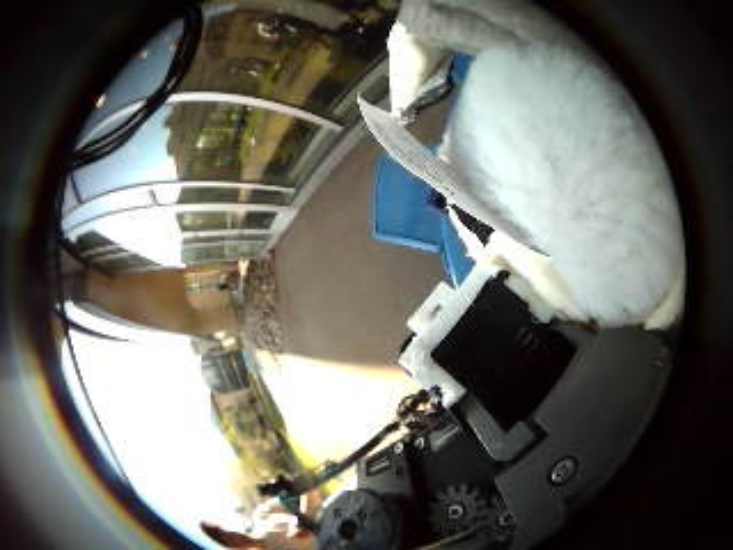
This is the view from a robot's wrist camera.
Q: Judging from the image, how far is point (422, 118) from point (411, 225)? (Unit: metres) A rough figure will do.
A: 1.0 m
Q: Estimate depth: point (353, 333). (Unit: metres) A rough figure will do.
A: 1.9 m
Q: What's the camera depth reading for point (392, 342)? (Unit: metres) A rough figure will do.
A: 1.5 m
